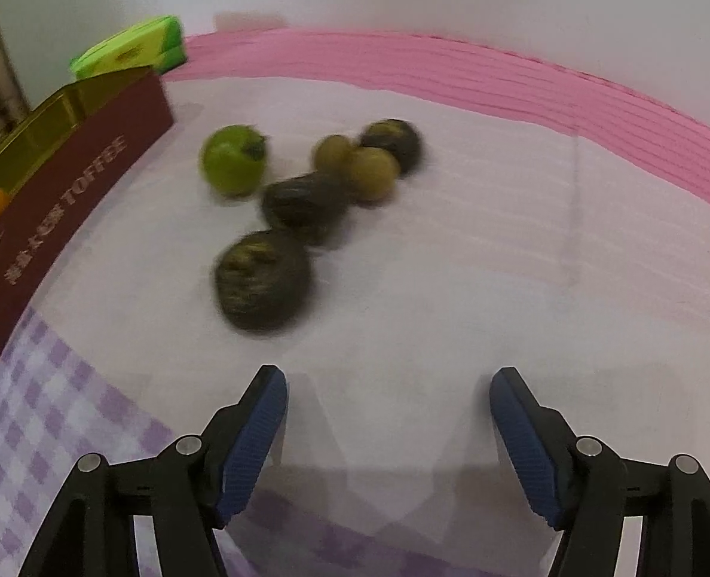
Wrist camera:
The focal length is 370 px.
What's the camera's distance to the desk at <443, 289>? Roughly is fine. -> 0.14 m
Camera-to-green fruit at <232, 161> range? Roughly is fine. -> 0.16 m
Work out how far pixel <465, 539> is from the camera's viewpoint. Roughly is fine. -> 0.09 m
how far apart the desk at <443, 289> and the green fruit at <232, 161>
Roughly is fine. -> 0.11 m
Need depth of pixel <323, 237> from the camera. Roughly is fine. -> 0.16 m
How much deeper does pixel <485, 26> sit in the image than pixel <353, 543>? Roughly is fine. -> 0.19 m
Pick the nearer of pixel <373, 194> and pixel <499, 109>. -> Pixel <373, 194>
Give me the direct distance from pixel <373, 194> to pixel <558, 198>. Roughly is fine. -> 0.10 m
